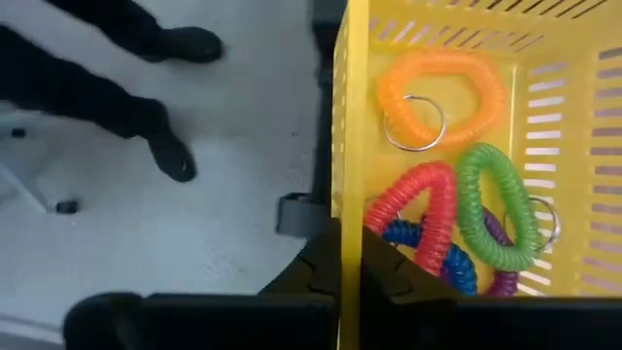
What's the distance to point (292, 230) from the camera position?
Approx. 21.8 centimetres.
Of the two, point (445, 303) and point (296, 278), which one is farther back?
Point (296, 278).
Where along the depth axis is point (344, 243), counting from the camera?
Approx. 7.6 centimetres.
how far away is point (287, 200) from the camera in this shot
Approx. 22.0 centimetres.
checking depth order, point (351, 267) or point (324, 153) nearer the camera?
Point (351, 267).
For the log: distance between point (351, 267) and point (445, 303)?
Approx. 3.8 centimetres.
What is the Euclidean distance between point (324, 153) and point (344, 243)?
Approx. 15.0 centimetres.
What is the true 3D distance from point (296, 278) to point (292, 230)?
Approx. 15.4 centimetres.
